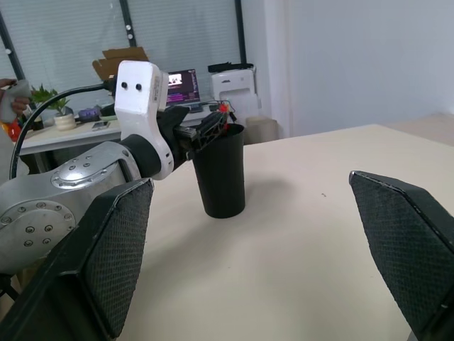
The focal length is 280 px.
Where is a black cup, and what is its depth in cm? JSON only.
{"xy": [218, 165], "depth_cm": 33.0}
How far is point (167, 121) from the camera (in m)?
0.28
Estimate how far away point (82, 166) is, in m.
0.23
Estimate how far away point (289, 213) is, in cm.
38.1
